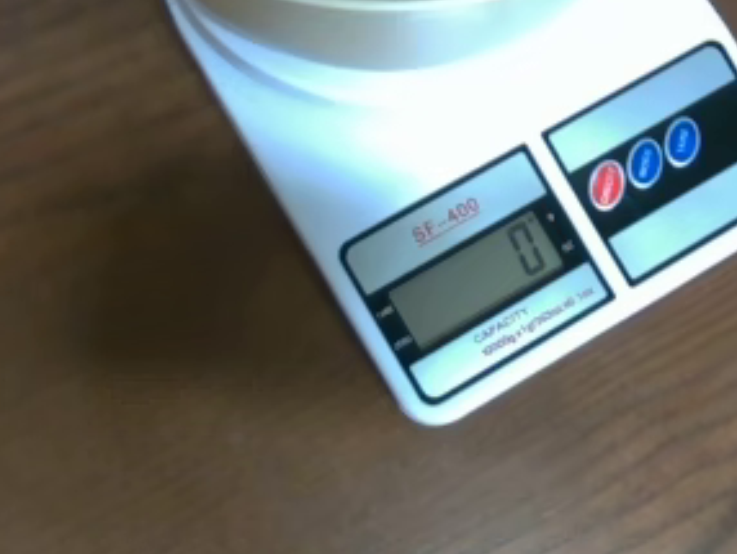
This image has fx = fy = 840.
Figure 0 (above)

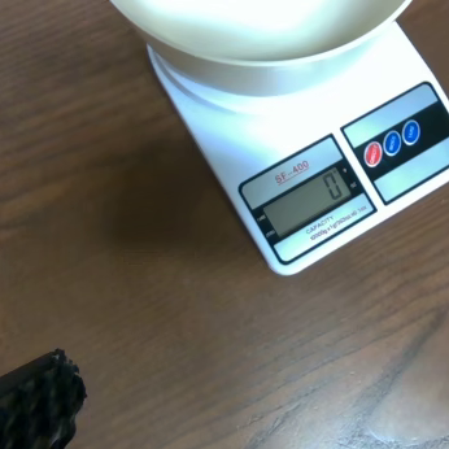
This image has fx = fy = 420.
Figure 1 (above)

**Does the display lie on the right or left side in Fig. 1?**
Right

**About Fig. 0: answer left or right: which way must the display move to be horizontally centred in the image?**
Left

